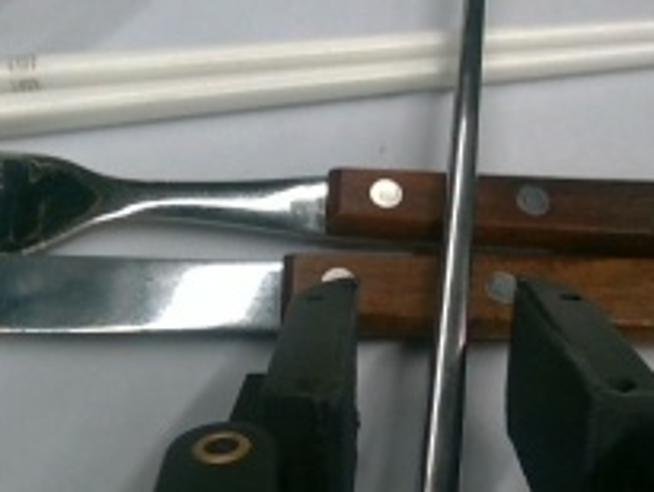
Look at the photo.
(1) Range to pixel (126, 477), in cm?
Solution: Maybe 11.0cm.
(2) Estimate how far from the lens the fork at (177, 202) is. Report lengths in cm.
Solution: It's roughly 13.2cm from the lens.
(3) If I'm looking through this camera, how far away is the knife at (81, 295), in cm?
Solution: It's about 12.1cm away.
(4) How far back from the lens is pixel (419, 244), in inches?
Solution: I'd estimate 5.0in.
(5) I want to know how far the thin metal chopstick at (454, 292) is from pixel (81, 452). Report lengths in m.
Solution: 0.066m
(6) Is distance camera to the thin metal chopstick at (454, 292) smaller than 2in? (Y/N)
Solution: N
